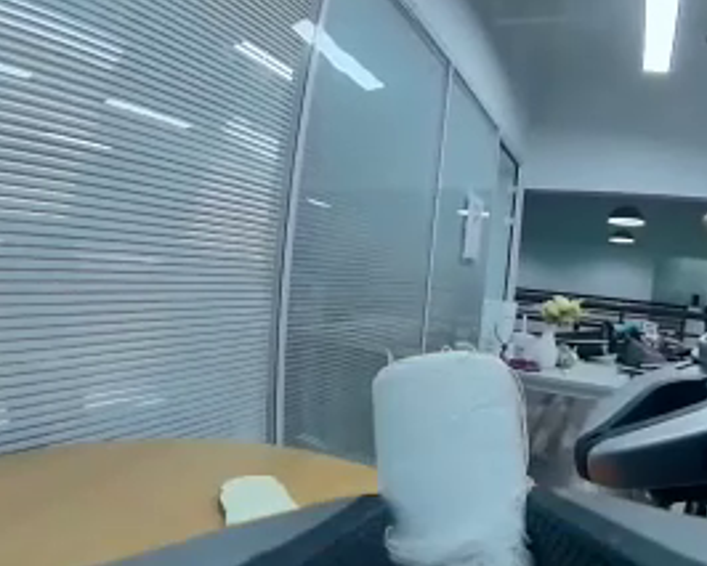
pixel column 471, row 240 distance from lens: 2.76 metres.
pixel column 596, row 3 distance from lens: 2.37 metres.
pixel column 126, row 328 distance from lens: 0.92 metres.
